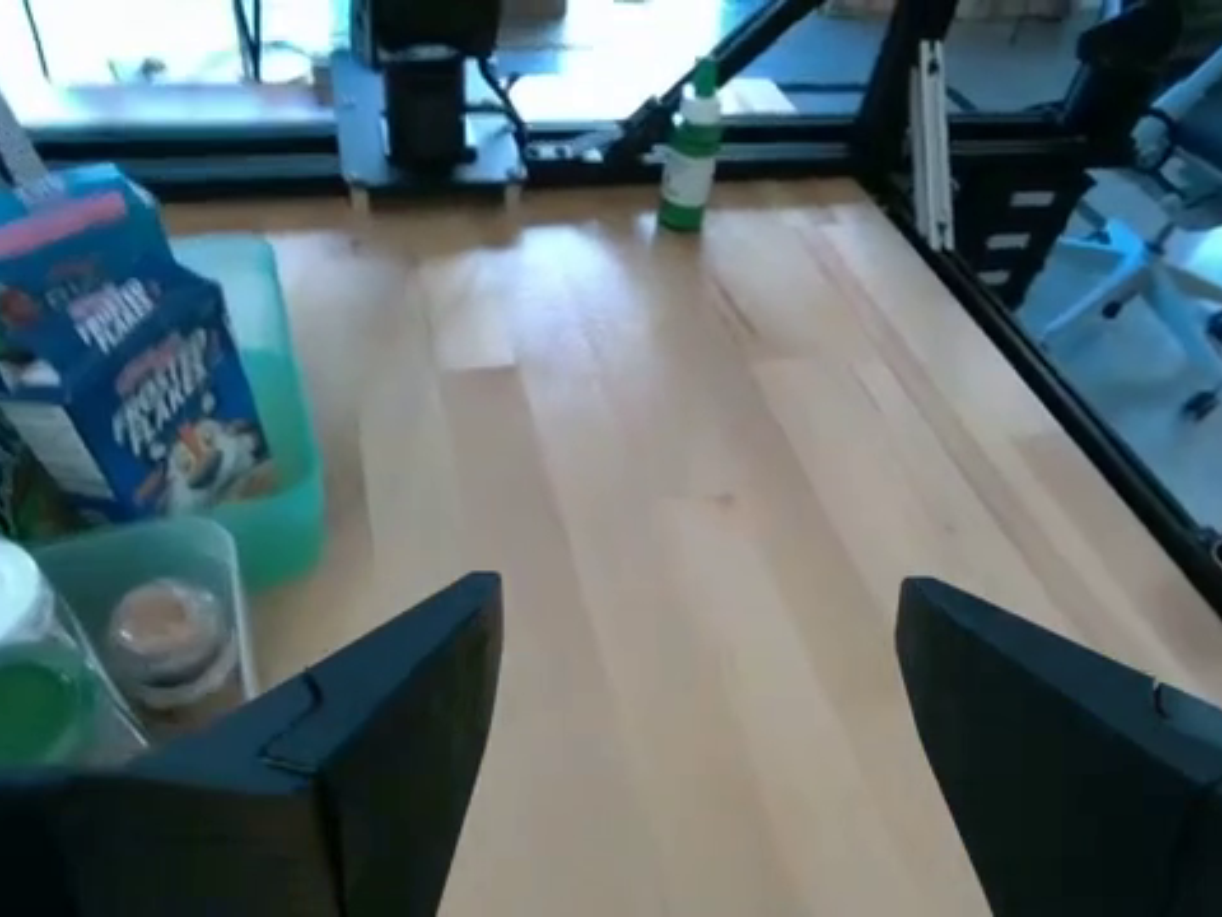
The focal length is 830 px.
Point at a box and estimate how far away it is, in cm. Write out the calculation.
Location: (118, 385)
Opposite edges: (22, 431), (241, 364)
Size in pixels = sqrt((241 - 22)^2 + (431 - 364)^2) = 229 px
True size: about 8.5 cm
Distance = focal length * true size / size in pixels = 830 * 8.5 / 229 = 30.8 cm
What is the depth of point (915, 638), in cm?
10.0
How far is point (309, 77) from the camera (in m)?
0.67
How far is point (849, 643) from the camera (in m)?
0.39
